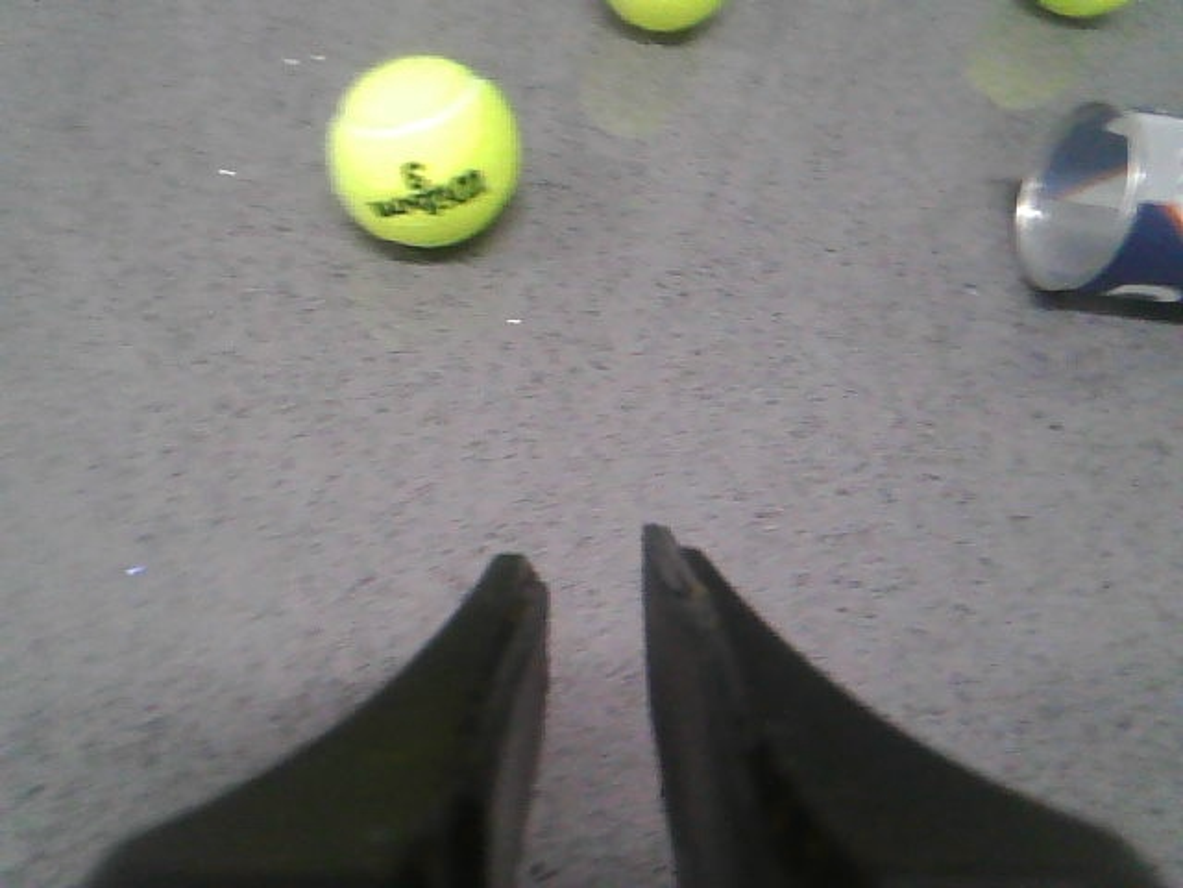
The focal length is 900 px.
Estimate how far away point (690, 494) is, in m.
0.308
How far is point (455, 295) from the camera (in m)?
0.342
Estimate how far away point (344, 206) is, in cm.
35.8
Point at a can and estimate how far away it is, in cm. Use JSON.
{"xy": [1085, 230], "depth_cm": 36.3}
